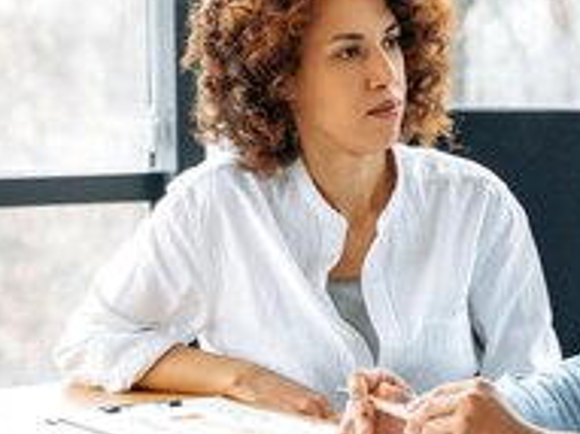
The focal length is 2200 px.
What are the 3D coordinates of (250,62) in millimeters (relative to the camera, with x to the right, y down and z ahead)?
(-52, -206, 2937)

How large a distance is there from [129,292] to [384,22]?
0.51 meters

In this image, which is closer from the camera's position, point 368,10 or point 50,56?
point 368,10

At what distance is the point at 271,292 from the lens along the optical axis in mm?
2786

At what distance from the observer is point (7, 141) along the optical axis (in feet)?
12.4

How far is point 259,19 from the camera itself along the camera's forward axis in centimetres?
295

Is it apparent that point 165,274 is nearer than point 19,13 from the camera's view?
Yes

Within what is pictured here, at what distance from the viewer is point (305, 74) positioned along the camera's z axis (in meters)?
2.92

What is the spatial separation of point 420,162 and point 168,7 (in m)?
1.00

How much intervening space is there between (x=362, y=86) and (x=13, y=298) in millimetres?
1145

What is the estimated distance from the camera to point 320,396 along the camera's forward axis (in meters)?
2.59

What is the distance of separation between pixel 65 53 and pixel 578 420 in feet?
5.52

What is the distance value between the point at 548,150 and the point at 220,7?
50 centimetres

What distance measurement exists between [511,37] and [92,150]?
779mm

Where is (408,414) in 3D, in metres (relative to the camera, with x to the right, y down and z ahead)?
(0.11, 0.19, 2.07)

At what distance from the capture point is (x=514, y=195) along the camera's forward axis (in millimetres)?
3107

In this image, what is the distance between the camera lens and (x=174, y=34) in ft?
12.6

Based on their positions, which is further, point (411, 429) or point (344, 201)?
point (344, 201)

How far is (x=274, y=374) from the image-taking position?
2633 millimetres

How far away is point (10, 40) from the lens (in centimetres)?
378

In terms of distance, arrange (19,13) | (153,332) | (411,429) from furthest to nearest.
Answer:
(19,13) → (153,332) → (411,429)

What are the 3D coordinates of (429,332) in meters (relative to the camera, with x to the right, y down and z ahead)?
(0.18, 0.15, 2.77)

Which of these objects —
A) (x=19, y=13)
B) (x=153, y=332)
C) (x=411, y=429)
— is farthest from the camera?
(x=19, y=13)
